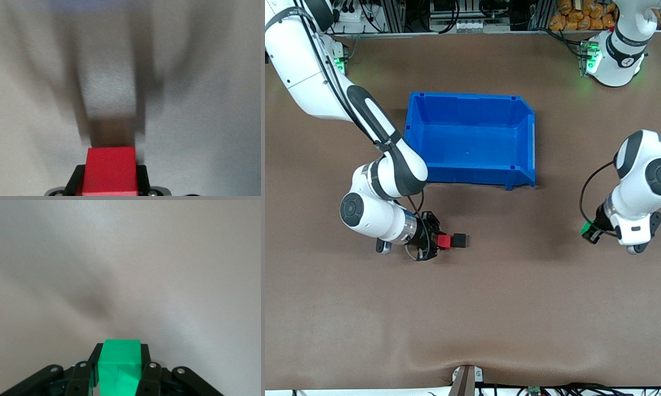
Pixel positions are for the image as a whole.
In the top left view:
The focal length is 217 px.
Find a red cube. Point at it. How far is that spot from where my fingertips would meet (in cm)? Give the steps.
Where the fingertips would meet: pixel (111, 175), depth: about 16.4 cm
Red cube: pixel (111, 180), depth: about 14.2 cm
Ahead = object depth - fingertip depth = 14.2 - 16.4 = -2.2 cm
Right of the fingertips: about 0.2 cm
Down from the fingertips: about -0.5 cm
Straight-line distance = sqrt(ahead^2 + right^2 + down^2) = sqrt((-2.2)^2 + 0.2^2 + (-0.5)^2) = 2.3 cm
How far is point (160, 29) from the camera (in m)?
0.125
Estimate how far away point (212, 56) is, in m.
0.136
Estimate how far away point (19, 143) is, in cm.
16.9
